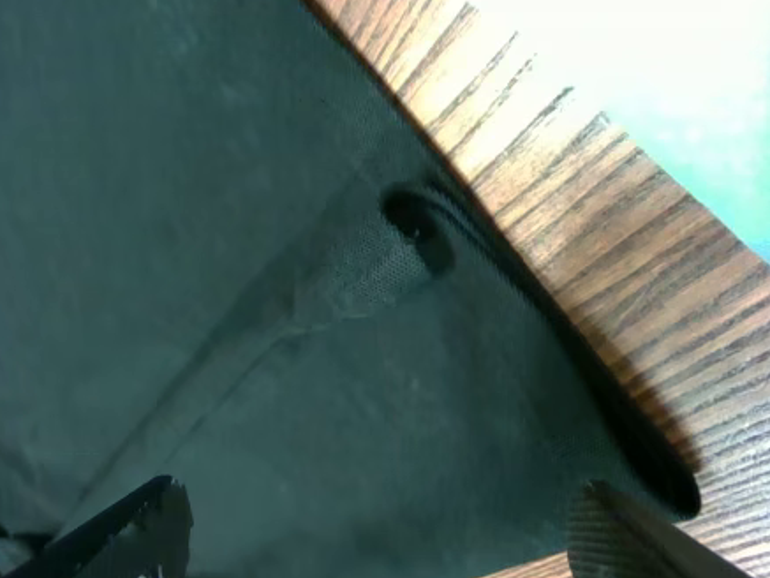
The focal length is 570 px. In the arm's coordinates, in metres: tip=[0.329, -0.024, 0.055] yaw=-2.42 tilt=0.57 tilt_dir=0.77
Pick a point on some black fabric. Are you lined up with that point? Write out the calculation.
Black fabric: pixel (215, 300)
Spot straight below the gripper: (517, 341)
Gap right in the image ≈ -0.114 m
Gap up in the image ≈ -0.021 m (measured parallel to the ground, though from here the point appears above the landing spot)
Image right, in the arm's axes = (cos(yaw), sin(yaw)) = (cos(-2.42), sin(-2.42)) = (-0.751, -0.661)
Image up, in the arm's axes = (-sin(yaw), cos(yaw)) = (0.661, -0.751)
Move = gap right · image right + gap up · image up = -0.114 · (-0.751, -0.661) + (-0.021) · (0.661, -0.751) = (0.072, 0.091) m
Target = tip + move = (0.329, -0.024) + (0.072, 0.091) = (0.401, 0.067) m
Distance to move = √(0.072² + 0.091²) = 0.116 m
Lined up (within 0.02 m)? 0.116 ≥ 0.02, so no
